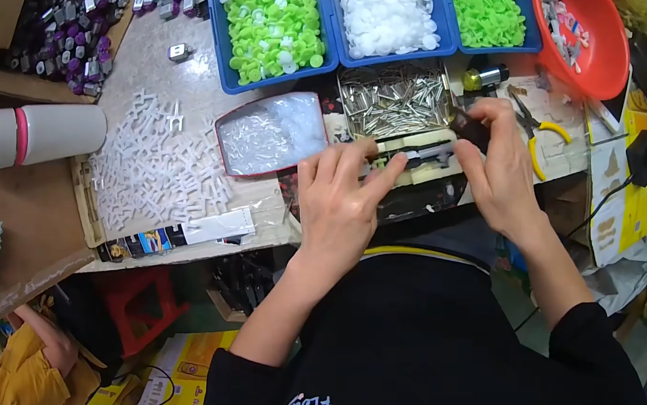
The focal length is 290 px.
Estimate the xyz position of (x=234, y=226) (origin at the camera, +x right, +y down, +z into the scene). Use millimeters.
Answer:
(-109, 30, 345)

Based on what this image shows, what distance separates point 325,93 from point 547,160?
306mm

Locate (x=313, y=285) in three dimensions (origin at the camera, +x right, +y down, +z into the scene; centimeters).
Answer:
(-1.0, 7.9, 26.6)

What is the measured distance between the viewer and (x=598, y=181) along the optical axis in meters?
0.290

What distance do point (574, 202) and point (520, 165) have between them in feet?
1.172

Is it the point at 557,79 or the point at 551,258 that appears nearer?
the point at 551,258

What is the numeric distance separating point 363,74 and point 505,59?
186mm

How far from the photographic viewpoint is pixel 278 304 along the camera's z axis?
28.0 centimetres

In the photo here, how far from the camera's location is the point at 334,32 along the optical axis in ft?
0.793

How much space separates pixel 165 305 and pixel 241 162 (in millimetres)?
990

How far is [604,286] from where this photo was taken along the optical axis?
1.661 feet

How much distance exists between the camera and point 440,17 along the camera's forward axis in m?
0.235

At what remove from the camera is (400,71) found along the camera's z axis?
0.921 ft

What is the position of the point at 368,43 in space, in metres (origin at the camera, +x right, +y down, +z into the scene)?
(0.043, -0.161, 0.259)

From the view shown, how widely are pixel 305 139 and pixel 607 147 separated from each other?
45.4 centimetres

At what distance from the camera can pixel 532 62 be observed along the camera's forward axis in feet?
0.893

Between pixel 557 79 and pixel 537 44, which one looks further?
pixel 557 79

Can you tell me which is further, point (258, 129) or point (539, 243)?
point (258, 129)

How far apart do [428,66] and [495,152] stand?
0.131m

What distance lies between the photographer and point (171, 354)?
116.1 centimetres

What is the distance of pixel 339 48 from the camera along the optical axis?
24.8 centimetres
